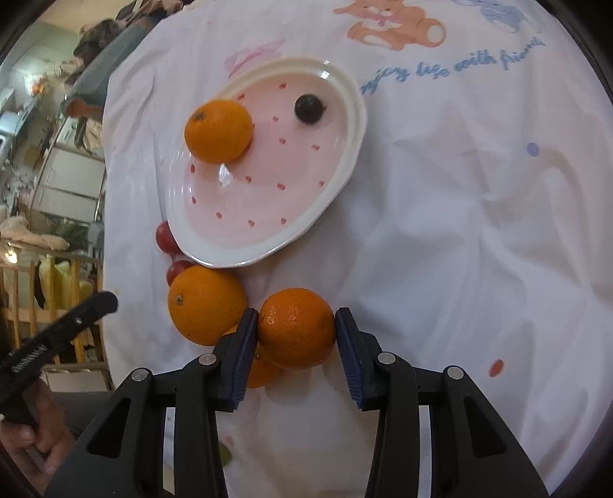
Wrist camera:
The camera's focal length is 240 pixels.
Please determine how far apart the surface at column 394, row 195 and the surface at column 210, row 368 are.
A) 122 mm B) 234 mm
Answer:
A) 122 mm
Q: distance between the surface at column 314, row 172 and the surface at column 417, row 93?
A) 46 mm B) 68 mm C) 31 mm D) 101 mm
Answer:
D) 101 mm
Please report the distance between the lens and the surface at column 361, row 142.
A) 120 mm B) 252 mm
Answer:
A) 120 mm
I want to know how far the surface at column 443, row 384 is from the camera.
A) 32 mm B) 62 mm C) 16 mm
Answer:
B) 62 mm
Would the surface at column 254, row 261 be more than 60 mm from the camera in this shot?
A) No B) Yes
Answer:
B) Yes
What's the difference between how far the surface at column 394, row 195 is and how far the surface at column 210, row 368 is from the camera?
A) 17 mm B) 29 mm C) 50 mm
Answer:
C) 50 mm
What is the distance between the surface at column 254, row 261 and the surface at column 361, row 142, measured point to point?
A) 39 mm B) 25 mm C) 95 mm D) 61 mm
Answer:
C) 95 mm
